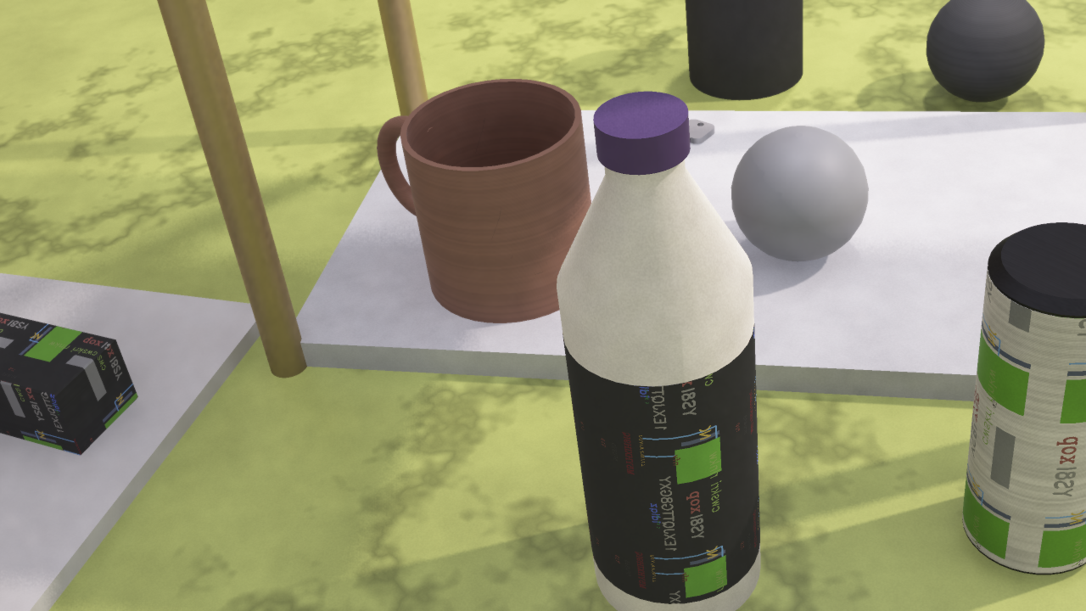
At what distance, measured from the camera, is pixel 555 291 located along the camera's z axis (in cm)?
66.2

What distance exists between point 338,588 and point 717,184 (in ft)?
1.039

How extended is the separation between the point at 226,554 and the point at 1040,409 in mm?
338

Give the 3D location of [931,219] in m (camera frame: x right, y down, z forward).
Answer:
(0.199, -0.044, 0.694)

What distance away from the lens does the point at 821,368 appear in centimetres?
61.3

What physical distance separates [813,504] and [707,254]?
17.5 cm

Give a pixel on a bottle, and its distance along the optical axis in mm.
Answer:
(662, 372), 445 mm

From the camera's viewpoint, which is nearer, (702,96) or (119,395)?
(119,395)

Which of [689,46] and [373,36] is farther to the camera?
[373,36]

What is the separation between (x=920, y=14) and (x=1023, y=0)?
0.446 ft

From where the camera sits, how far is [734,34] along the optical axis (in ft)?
2.691

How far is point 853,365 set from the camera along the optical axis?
2.005ft

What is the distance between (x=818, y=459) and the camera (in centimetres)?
58.8

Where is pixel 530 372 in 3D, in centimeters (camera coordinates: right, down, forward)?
(-0.6, 3.3, 65.2)

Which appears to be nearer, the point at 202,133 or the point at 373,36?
the point at 202,133

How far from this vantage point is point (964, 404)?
60.5 cm

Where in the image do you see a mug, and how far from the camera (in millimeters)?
[496, 210], 626 millimeters

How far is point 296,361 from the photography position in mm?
673

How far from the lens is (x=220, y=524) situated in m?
0.599
